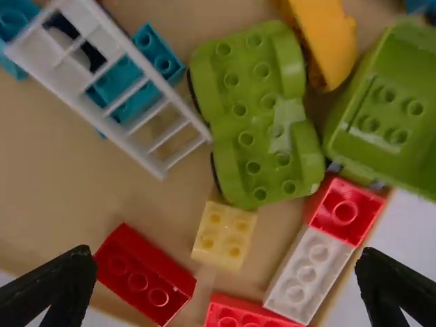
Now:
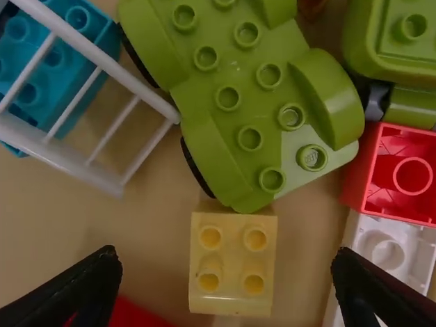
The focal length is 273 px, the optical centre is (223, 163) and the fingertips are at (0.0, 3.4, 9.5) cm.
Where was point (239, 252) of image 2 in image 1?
[229, 231]
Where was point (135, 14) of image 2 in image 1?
[200, 71]
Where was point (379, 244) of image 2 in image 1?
[316, 245]
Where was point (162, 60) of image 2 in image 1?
[210, 103]
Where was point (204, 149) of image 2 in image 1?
[223, 165]
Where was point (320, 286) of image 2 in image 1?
[273, 263]
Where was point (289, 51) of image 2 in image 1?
[293, 117]
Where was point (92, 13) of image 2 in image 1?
[173, 62]
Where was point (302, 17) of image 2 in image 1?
[308, 94]
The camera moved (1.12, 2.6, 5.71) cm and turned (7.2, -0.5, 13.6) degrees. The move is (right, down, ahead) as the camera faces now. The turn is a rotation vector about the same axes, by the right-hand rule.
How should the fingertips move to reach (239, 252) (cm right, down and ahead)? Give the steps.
Same point in image 1: (229, 231)
Lens distortion: small
Without the rotation = (229, 231) rotated by (-7.2, 0.5, -13.6) degrees = (252, 265)
Shift in x = 252 − 239 = 13 px
Pixels from centre = 252 − 223 = 29 px
Depth = (focal length × move right − pixels from centre × move ahead) / shift = (273 × 1.12 − 29 × 5.71) / 13 = (305.76 − 165.59) / 13 = 140.17 / 13 = 10.8 cm
Right of the camera = (x − centre x) × depth / focal length = (239 − 223) × 10.8 / 273 = 0.6 cm
Down from the camera = (y − centre y) × depth / focal length = (252 − 163) × 10.8 / 273 = 3.5 cm
Offset = (right, down, depth) − fingertips = (0.6, 3.5, 10.8) − (0.0, 3.4, 9.5) = (0.6, 0.1, 1.3) cm
Between the fingers? maybe
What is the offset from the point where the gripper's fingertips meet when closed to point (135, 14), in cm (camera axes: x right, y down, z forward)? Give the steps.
Same point in image 1: (200, 71)
Lens distortion: small
Without the rotation = (200, 71) rotated by (-7.2, 0.5, -13.6) degrees = (187, 115)
Shift in y = 115 − 14 = 101 px
Pixels from centre = 115 − 163 = -48 px
Depth = (focal length × move down − pixels from centre × move ahead) / shift = (273 × 2.6 − (-48) × 5.71) / 101 = (709.8 − (-274.08)) / 101 = 983.88 / 101 = 9.7 cm
Right of the camera = (x − centre x) × depth / focal length = (135 − 223) × 9.7 / 273 = -3.1 cm
Down from the camera = (y − centre y) × depth / focal length = (14 − 163) × 9.7 / 273 = -5.3 cm
Offset = (right, down, depth) − fingertips = (-3.1, -5.3, 9.7) − (0.0, 3.4, 9.5) = (-3.1, -8.7, 0.2) cm
Between the fingers? no
